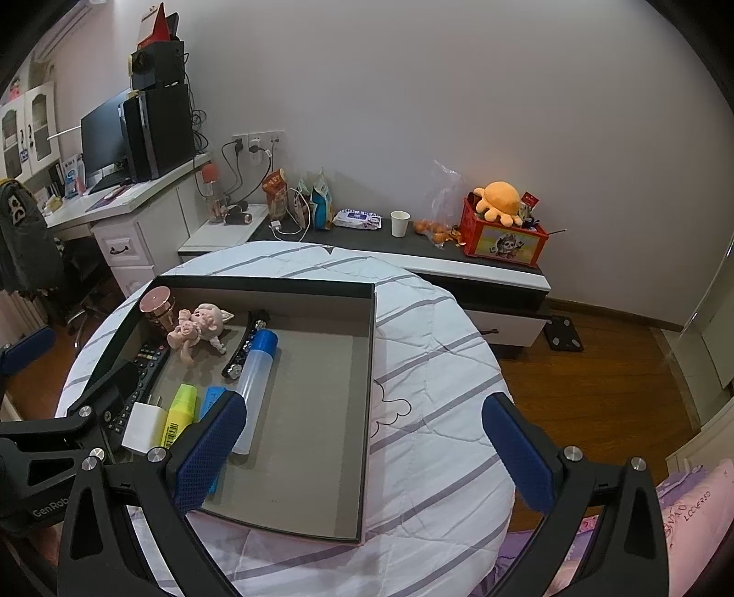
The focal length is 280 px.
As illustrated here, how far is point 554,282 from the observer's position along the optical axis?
127.6cm

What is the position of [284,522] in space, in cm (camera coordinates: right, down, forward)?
(-6.0, 16.0, 16.9)

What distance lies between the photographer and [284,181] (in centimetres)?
108.1

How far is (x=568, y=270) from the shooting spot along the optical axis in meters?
1.214

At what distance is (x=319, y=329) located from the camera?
0.311 m

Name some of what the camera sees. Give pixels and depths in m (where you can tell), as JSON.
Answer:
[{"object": "dark shallow box", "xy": [363, 413]}, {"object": "low dark cabinet", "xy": [459, 262], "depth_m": 0.976}, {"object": "pink figurine", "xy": [202, 326], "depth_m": 0.254}, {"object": "blue cap", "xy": [264, 342], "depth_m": 0.267}, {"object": "round cloth-covered table", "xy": [436, 368], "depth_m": 0.281}]

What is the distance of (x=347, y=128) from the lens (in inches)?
36.18

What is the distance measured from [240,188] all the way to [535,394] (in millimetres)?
1598

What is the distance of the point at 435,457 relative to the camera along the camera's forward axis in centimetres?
21.4

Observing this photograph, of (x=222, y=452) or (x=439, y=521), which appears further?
(x=439, y=521)

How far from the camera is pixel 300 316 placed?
317 mm

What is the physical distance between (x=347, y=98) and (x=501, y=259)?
860 mm

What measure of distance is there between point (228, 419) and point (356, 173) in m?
1.137

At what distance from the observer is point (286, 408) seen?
0.795 feet

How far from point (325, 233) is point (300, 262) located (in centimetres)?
70.2

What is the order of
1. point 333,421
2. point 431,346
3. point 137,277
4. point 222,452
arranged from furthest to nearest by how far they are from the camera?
point 137,277 > point 431,346 > point 333,421 > point 222,452

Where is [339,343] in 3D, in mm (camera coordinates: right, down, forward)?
(-24, 30, 299)
